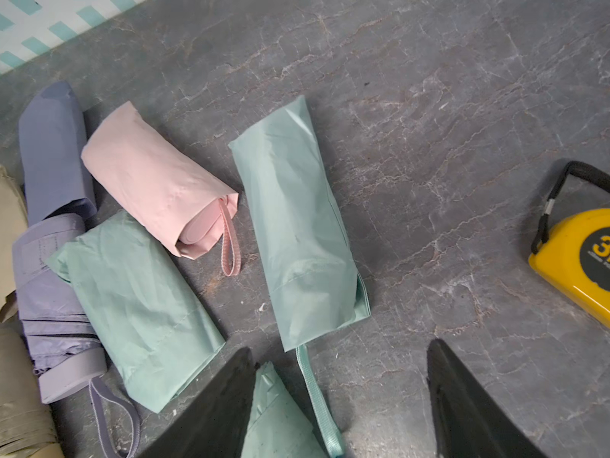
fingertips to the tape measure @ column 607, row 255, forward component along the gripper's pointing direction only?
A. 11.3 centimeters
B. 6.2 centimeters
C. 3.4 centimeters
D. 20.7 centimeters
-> B.
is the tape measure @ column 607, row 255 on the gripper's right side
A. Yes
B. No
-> A.
